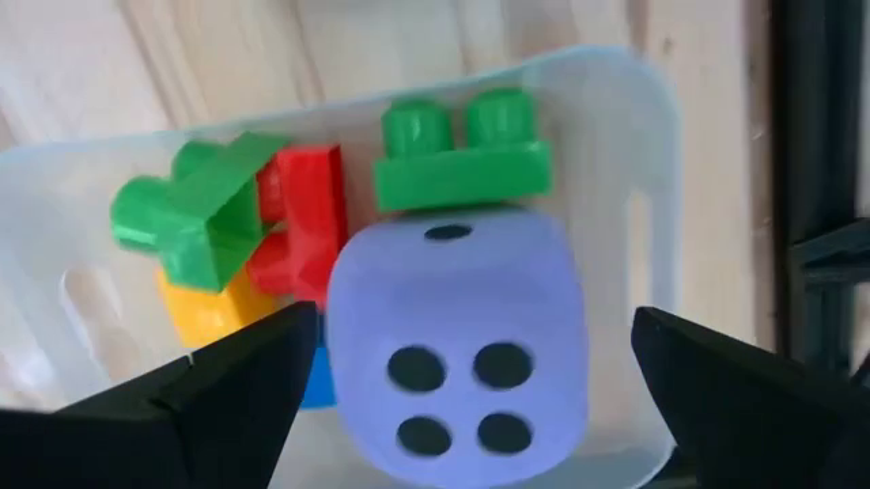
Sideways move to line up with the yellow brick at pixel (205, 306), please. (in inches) 4.0 inches left
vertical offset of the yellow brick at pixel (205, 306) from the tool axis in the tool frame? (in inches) 1.1 inches down
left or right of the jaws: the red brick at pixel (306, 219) Left
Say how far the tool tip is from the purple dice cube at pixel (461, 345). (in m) 0.016 metres
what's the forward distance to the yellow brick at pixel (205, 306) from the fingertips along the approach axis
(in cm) 5.8 centimetres
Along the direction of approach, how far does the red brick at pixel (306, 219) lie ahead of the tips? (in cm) 6.1 centimetres
